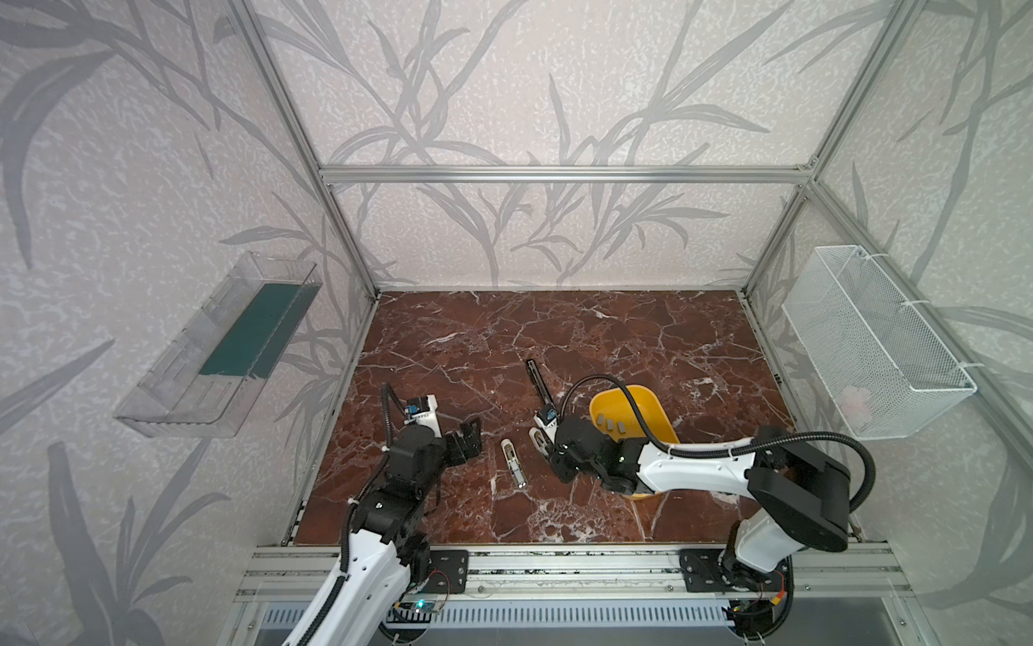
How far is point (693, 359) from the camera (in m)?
1.08
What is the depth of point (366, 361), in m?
1.07
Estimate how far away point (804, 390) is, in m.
1.04
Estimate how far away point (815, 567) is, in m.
0.78
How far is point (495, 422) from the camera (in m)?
0.96
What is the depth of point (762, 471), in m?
0.46
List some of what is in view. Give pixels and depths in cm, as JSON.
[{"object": "black stapler", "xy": [535, 374], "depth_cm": 101.7}, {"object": "aluminium base rail", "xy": [265, 574], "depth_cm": 76.7}, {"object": "aluminium frame crossbar", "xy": [328, 174], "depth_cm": 95.1}, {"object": "white wire mesh basket", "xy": [881, 384], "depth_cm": 77.4}]
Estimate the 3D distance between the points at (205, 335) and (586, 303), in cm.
89.1
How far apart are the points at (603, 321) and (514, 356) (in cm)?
28.4
